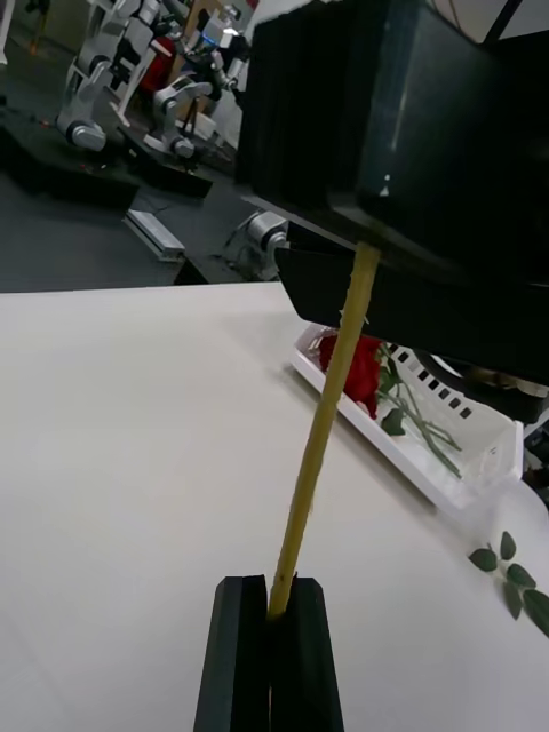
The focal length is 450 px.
<question>How far off is point (x=196, y=172) from whoever took this picture?</question>
<answer>It's about 3.78 m away.</answer>
<question>Point (x=196, y=172) and point (x=94, y=94): distance?</question>
<answer>Straight line: 1.50 m.</answer>
<question>please estimate depth for point (x=49, y=236)</question>
<answer>Its depth is about 2.07 m.</answer>
<question>I need to know which is nearer the camera, point (x=94, y=94) or point (x=173, y=232).</question>
<answer>I'd say point (x=94, y=94).</answer>
